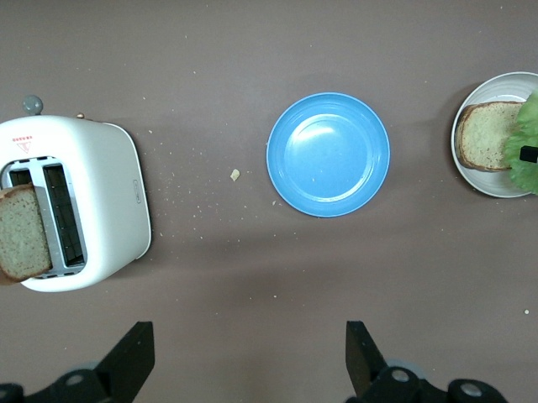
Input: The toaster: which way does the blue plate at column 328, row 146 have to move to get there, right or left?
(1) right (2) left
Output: (2)
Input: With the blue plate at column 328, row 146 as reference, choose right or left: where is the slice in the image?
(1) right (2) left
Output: (2)
